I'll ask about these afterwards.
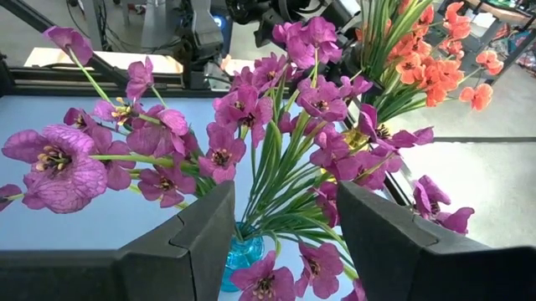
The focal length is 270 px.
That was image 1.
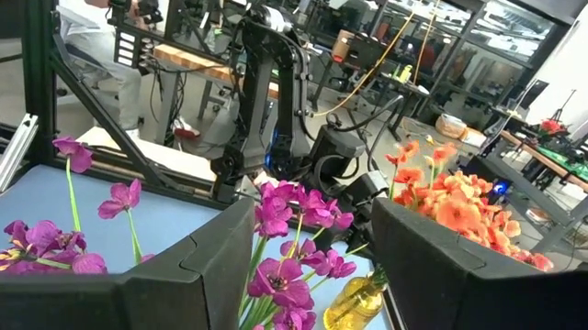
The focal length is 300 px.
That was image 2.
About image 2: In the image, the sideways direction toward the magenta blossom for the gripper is left.
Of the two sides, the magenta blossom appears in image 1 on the left.
